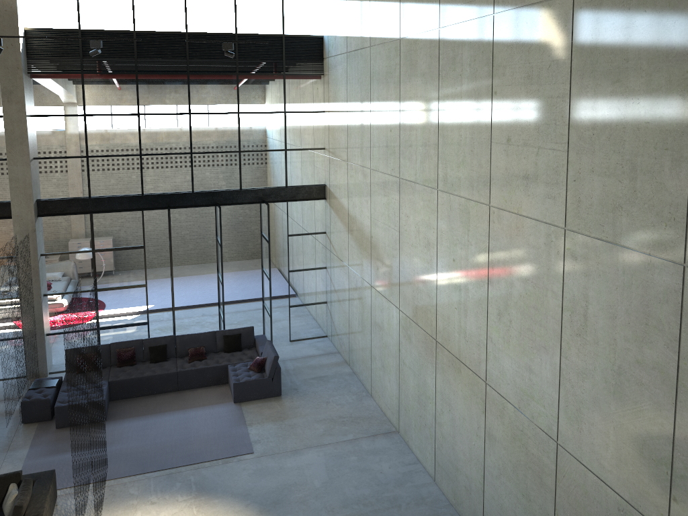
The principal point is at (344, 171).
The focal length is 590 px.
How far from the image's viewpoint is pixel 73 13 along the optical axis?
40.1 ft

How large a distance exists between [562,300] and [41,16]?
1128cm

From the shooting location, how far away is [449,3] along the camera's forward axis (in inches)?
313

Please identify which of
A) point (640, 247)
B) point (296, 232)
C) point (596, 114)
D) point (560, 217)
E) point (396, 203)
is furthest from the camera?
point (296, 232)

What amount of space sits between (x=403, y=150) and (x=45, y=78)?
775 centimetres

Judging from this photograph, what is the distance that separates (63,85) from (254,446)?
8125 millimetres

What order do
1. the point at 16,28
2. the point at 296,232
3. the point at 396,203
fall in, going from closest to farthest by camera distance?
1. the point at 396,203
2. the point at 16,28
3. the point at 296,232

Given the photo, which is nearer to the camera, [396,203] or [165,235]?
[396,203]

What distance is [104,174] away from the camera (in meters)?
12.8

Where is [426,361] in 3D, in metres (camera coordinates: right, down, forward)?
(1.28, 2.96, 9.18)

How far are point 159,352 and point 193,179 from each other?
3784mm

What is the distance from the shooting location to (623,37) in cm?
505

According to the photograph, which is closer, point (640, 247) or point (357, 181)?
point (640, 247)

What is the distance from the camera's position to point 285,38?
13608 mm

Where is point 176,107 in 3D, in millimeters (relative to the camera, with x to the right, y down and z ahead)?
(-3711, -1417, 13050)

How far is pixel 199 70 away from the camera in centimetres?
1312

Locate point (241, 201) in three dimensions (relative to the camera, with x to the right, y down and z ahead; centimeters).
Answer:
(-238, 70, 1371)

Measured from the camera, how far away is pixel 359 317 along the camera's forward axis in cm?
1226

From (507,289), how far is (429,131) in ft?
9.00

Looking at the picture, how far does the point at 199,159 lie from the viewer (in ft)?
43.7

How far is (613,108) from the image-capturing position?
5.20 m

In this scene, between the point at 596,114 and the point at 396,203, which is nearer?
the point at 596,114

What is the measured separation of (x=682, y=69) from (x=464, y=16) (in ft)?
11.4
